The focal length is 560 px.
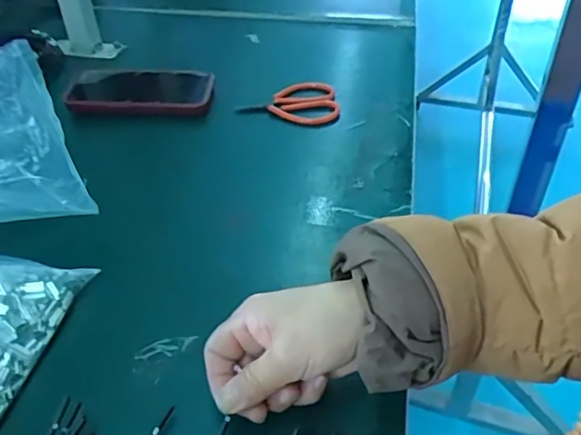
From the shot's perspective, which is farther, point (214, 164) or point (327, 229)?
point (214, 164)

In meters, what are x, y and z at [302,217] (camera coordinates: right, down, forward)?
(0.011, 0.000, 0.523)

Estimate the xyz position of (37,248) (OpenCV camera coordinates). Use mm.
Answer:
(-218, 26, 485)

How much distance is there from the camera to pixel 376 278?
0.31 meters

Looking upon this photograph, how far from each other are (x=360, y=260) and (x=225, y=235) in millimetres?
212

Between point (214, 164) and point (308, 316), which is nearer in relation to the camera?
point (308, 316)

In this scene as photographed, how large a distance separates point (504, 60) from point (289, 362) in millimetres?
1602

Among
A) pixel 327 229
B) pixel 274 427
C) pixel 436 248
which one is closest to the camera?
pixel 436 248

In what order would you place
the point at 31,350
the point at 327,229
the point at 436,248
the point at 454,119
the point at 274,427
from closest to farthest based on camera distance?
1. the point at 436,248
2. the point at 274,427
3. the point at 31,350
4. the point at 327,229
5. the point at 454,119

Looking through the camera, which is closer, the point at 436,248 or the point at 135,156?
the point at 436,248

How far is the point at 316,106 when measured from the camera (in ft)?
2.13

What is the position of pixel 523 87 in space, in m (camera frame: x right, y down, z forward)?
(0.734, -0.409, 1.775)

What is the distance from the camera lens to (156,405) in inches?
15.00

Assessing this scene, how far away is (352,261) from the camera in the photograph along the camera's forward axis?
1.071ft

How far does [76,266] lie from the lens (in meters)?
0.47

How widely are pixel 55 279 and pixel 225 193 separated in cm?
17.4

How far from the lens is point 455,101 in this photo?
6.187ft

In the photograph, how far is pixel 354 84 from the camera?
0.72m

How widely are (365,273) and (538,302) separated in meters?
0.10

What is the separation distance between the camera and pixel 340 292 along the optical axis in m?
0.34

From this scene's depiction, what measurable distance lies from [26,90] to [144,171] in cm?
16.7

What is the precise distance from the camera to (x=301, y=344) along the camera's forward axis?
321mm

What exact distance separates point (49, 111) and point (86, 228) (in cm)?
15.9
